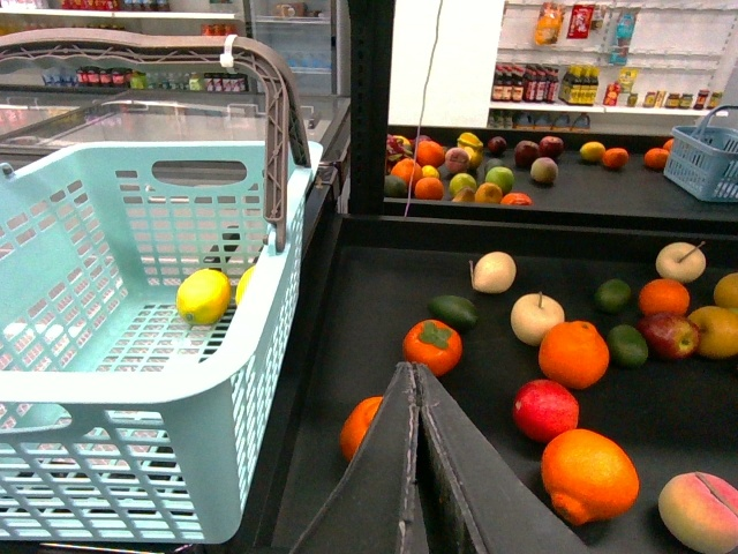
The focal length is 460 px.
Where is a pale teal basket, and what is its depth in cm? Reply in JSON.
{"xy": [151, 394], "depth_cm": 18.4}
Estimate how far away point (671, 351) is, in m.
0.702
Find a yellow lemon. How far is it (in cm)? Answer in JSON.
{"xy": [204, 296], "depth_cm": 50.0}
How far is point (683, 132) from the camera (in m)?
1.430
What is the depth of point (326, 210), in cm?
89.6
